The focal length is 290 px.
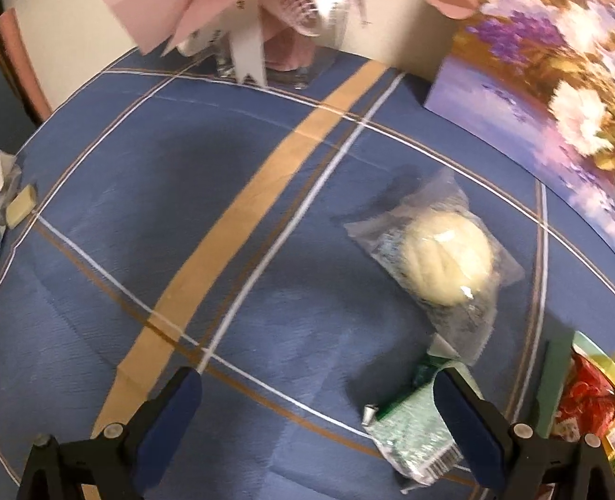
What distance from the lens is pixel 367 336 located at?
15.7 cm

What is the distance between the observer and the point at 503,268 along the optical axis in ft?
0.49

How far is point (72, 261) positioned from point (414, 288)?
24.5 cm

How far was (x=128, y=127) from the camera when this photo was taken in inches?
9.35

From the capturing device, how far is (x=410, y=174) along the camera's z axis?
0.22 m

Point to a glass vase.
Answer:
(280, 23)

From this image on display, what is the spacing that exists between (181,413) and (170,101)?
0.30 meters

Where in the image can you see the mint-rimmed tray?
(557, 389)

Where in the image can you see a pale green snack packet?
[416,429]

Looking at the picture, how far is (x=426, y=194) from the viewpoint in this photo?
171 millimetres

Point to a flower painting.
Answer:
(599, 107)

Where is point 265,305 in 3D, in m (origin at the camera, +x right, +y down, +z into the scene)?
(-0.024, 0.032, 0.163)

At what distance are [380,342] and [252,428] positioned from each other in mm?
87

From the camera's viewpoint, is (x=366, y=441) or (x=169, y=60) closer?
(x=366, y=441)

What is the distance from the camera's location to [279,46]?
0.23m

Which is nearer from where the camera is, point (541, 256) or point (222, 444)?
point (222, 444)

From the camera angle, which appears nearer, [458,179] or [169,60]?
[458,179]

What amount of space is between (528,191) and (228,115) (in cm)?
30.4

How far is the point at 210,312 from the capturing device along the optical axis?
0.521 ft

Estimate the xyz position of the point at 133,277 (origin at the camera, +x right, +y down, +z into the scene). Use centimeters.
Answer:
(-11.6, 1.5, 16.6)

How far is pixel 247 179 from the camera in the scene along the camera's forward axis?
20.5 centimetres
